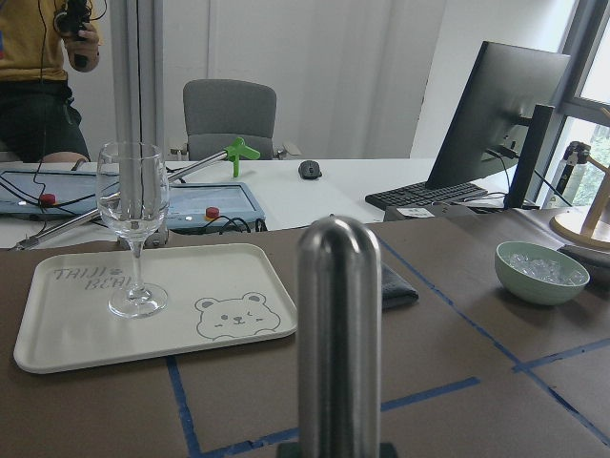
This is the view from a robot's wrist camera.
### Compare the depth of the surface at (3, 44) and the surface at (502, 407). Which is farther?
the surface at (3, 44)

### What's the camera's distance to the surface at (56, 145)? Roughly is fine.
about 135 centimeters

### From the camera's point of view, which is nearer: the surface at (64, 191) or the surface at (155, 66)?
the surface at (155, 66)

### What's the difference between how far the surface at (416, 169) is and how far the surface at (501, 103) is from the camera? Roughly is fine.
about 60 centimeters

### Distance, the surface at (3, 44) to the surface at (155, 66)? Roughly is fine.
about 125 centimeters

### How far off is the surface at (56, 145) from the surface at (501, 103)? Roughly is fine.
about 125 centimeters

### Judging from the image, how far is the surface at (502, 407) from the surface at (64, 191)? Roughly is fine.
about 98 centimeters

